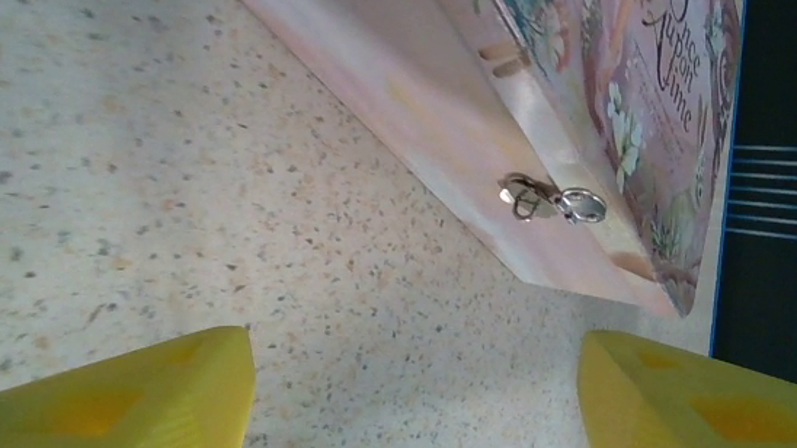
Operator: In gripper-forward terms, how far away is the pink tin box at x=378, y=19 from the tips?
Robot: 8.3 cm
Operator: Estimate the sideways and vertical offset of the pink tin box at x=378, y=19 from the gripper's line of sight.
Robot: Left 1.0 cm, up 3.5 cm
